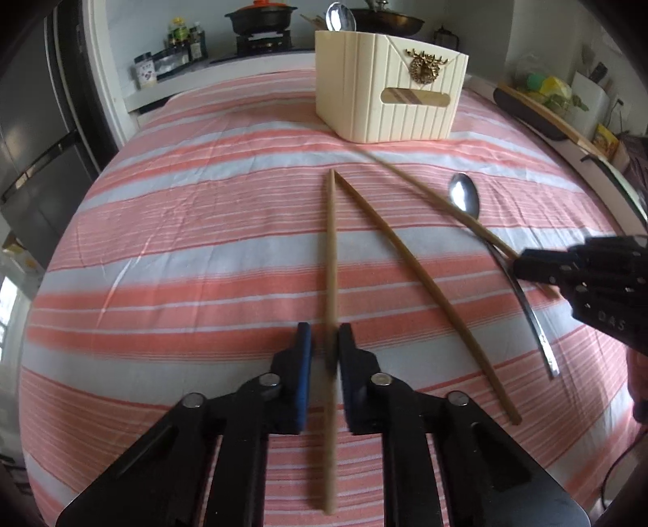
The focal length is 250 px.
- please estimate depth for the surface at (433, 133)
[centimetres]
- 25.2 cm
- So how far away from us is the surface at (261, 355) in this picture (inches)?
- 4.7 in
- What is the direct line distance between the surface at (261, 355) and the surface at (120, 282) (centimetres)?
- 12.5 cm
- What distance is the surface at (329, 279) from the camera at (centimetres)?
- 14.4 cm
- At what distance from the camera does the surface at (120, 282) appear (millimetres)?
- 141 mm
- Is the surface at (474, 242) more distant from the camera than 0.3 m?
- no
